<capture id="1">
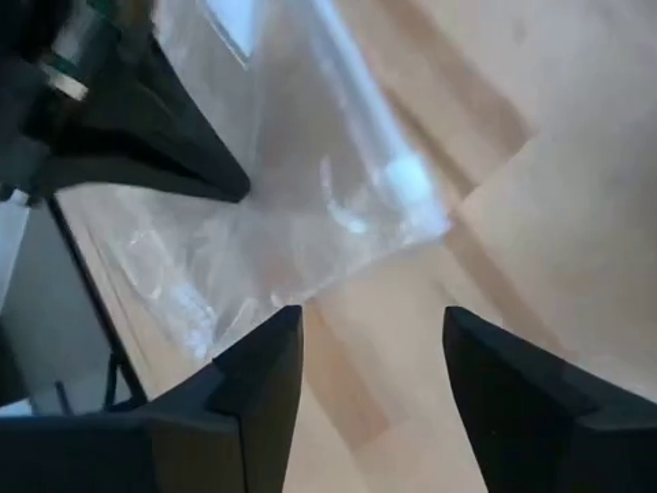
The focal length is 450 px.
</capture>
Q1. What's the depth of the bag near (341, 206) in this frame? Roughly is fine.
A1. 17 cm.

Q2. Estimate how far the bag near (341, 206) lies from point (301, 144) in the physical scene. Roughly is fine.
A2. 3 cm.

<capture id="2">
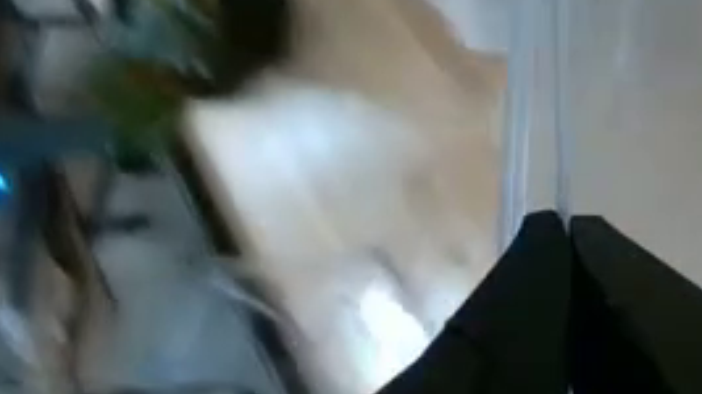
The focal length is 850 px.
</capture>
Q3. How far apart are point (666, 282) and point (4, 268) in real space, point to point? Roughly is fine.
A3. 244 cm.

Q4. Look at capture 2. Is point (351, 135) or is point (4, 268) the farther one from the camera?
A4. Point (4, 268).

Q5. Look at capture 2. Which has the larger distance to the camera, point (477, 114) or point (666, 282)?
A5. Point (477, 114).

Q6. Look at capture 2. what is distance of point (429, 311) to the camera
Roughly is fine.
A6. 50 cm.

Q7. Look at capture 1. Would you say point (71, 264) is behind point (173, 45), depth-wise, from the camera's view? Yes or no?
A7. Yes.

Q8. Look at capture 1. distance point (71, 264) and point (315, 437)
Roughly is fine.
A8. 25 cm.

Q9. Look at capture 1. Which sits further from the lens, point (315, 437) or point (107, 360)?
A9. Point (107, 360).

